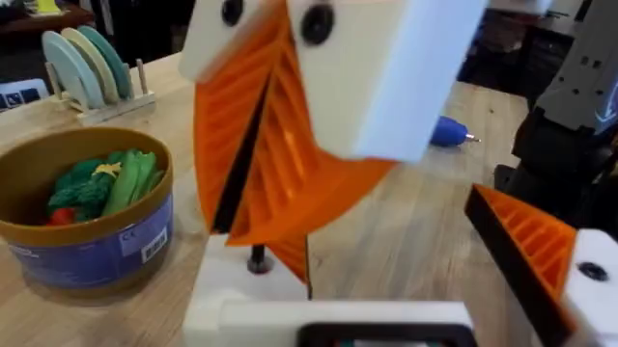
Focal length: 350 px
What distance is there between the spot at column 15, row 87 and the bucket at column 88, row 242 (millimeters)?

approximately 1401 mm

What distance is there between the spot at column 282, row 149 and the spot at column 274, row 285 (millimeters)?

approximately 45 mm

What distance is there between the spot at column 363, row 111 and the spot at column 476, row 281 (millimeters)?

approximately 347 mm

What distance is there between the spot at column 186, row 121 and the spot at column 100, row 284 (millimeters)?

approximately 335 mm

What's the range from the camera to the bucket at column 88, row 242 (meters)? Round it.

approximately 0.24 m

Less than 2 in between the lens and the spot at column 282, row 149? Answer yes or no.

no

